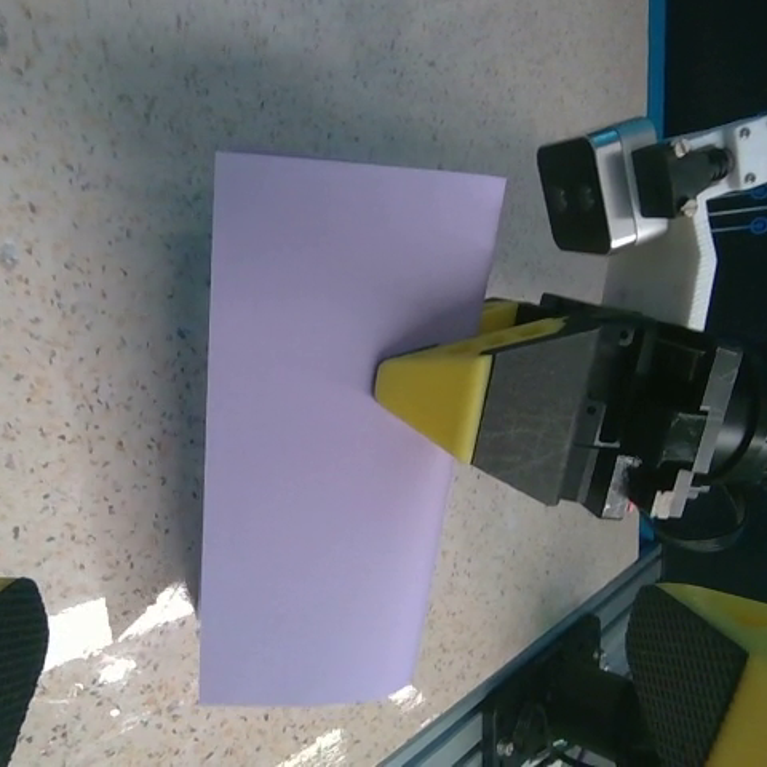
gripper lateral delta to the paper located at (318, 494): Left by 6 millimetres
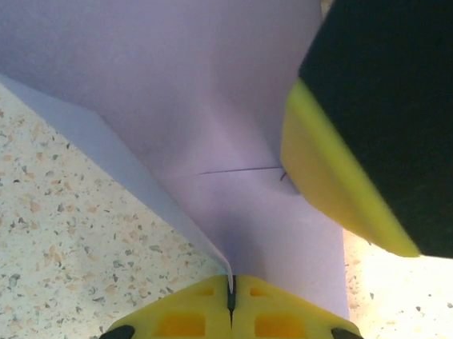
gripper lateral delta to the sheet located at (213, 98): Left by 6 millimetres
